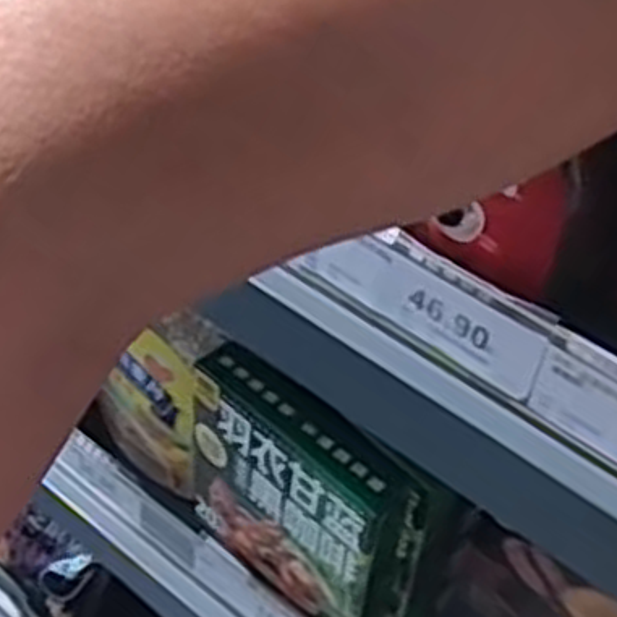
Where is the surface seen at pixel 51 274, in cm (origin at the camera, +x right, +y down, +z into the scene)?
(-4.2, -0.5, 17.8)

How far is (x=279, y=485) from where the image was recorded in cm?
54.6

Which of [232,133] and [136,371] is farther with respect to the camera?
[136,371]

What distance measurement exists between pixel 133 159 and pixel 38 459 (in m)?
0.059

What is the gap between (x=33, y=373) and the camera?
18.4cm

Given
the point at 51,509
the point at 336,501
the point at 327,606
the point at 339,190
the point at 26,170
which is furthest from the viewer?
the point at 51,509

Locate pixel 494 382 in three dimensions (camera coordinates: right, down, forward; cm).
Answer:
(6.4, 2.6, 39.2)

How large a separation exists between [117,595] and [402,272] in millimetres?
588

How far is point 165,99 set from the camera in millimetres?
175

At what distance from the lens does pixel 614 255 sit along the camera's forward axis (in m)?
0.397

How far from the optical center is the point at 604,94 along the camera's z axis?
0.211 m

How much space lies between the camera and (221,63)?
0.175m

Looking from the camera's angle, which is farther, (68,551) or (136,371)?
(68,551)

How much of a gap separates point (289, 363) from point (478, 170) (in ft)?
1.245

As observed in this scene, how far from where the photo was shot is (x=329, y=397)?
1.938ft

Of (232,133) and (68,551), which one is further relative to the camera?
(68,551)

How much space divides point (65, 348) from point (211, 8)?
0.202ft

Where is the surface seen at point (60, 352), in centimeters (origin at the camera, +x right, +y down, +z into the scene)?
(-4.2, 0.7, 18.7)

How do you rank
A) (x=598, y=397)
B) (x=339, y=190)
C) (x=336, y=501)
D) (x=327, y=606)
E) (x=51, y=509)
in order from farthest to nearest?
(x=51, y=509) → (x=327, y=606) → (x=336, y=501) → (x=598, y=397) → (x=339, y=190)

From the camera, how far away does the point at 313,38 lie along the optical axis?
0.580 feet

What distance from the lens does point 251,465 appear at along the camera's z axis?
0.555m

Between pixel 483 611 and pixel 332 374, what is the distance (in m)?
0.163

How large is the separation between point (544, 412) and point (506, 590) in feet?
0.870
